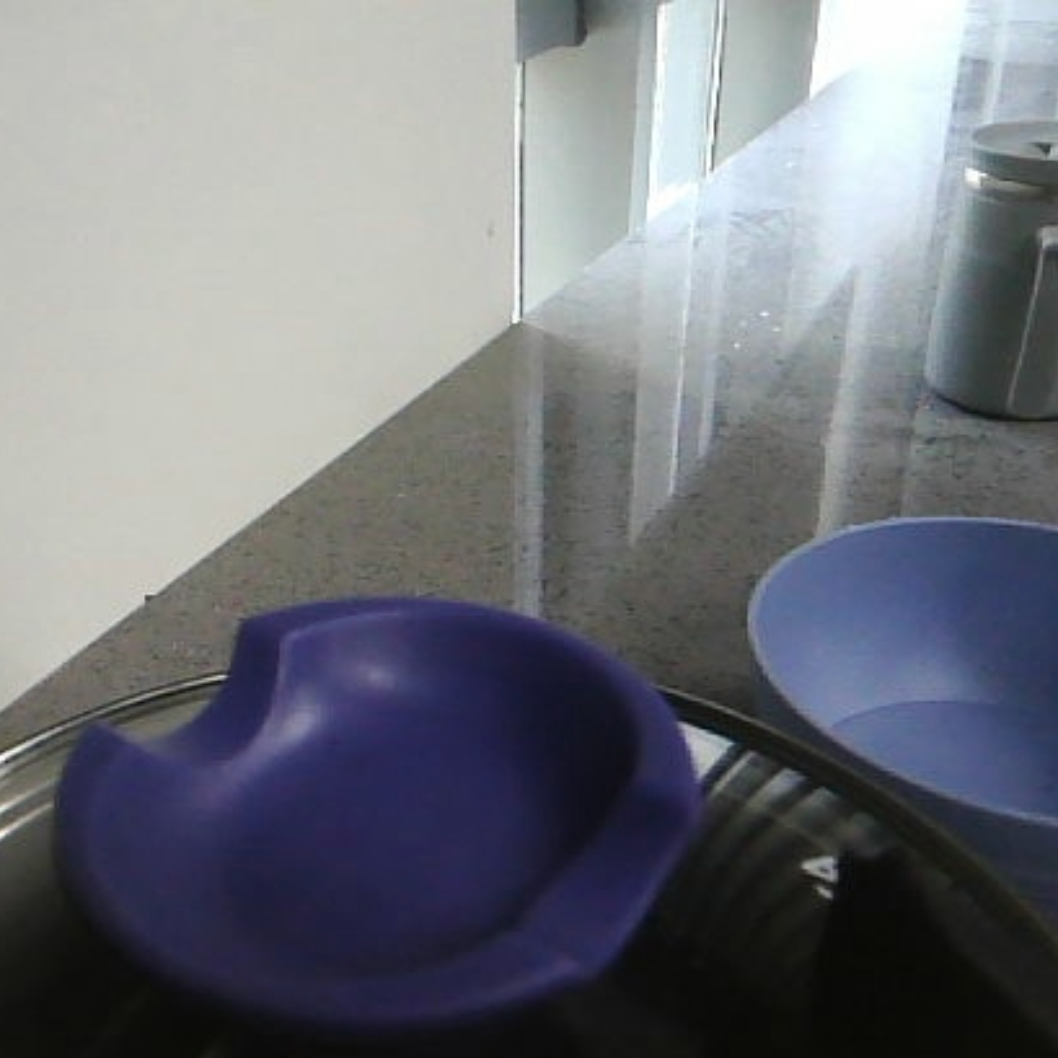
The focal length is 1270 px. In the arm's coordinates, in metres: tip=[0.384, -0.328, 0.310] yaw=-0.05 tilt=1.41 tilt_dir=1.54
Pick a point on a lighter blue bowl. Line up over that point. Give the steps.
Lighter blue bowl: at (1023, 673)
Going straight down, the gripper lands at: (396, 946)
Error right in the picture: about 0.194 m
Error up in the picture: about 0.263 m
Picture right, in the arm's axes = (cos(yaw), sin(yaw)) = (cos(-0.05), sin(-0.05)) = (0.999, -0.050)
Picture up, in the arm's axes = (-sin(yaw), cos(yaw)) = (0.050, 0.999)
Move = error right * picture right + error up * picture up = 0.194 * (0.999, -0.050) + 0.263 * (0.050, 0.999) = (0.207, 0.253) m
Target = tip + move = (0.384, -0.328) + (0.207, 0.253) = (0.591, -0.075) m
Distance to move = sqrt(0.207^2 + 0.253^2) = 0.327 m
Lined up before moving (within 0.02 m)? 0.327 >= 0.02, so no
